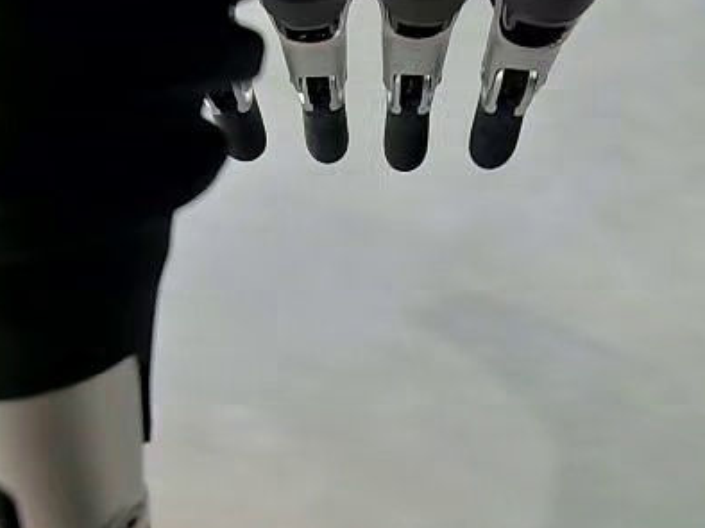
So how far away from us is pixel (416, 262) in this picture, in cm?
27.9 cm or so.
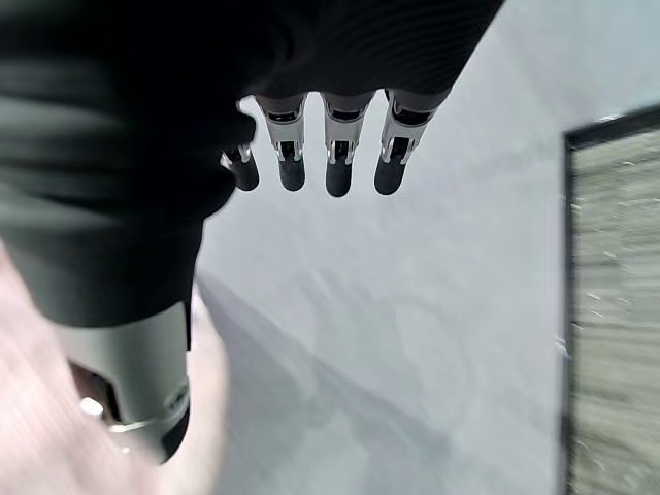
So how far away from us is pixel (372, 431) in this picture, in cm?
30.5 cm or so.
